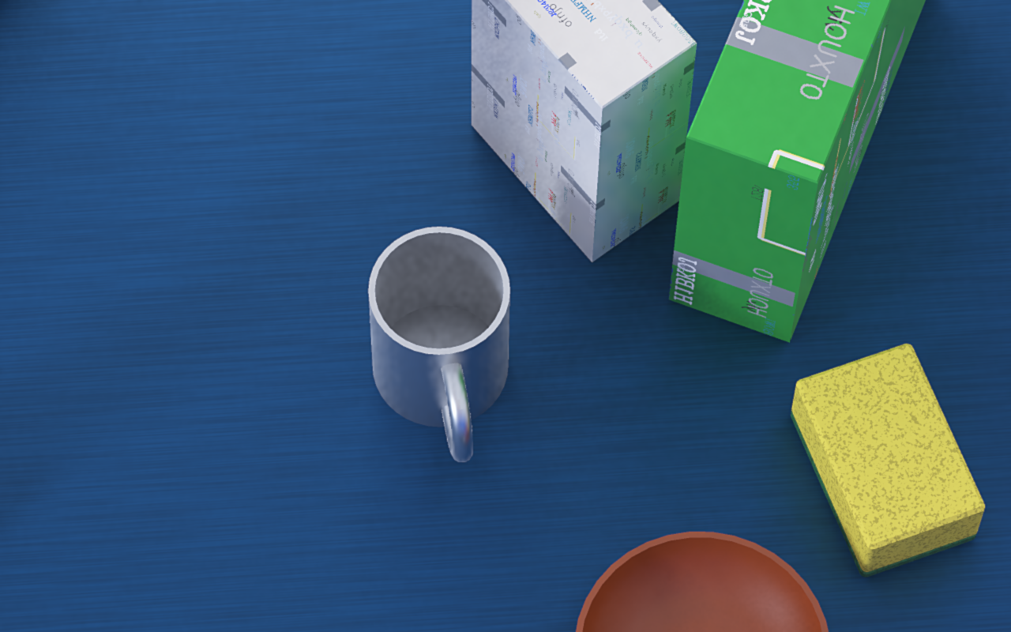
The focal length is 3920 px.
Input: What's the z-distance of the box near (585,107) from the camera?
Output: 1.83 metres
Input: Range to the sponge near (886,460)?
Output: 1.87 metres
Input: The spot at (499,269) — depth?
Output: 1.86 metres
